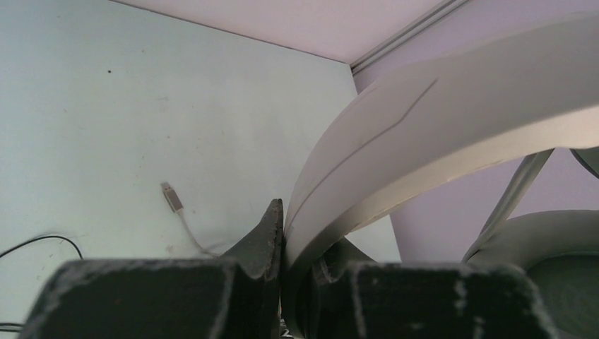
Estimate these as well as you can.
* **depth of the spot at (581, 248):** 14.5 centimeters.
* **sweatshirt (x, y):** Can't see any sweatshirt.
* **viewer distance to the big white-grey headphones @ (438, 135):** 6.0 centimeters.
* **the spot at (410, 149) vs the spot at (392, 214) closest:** The spot at (410, 149).
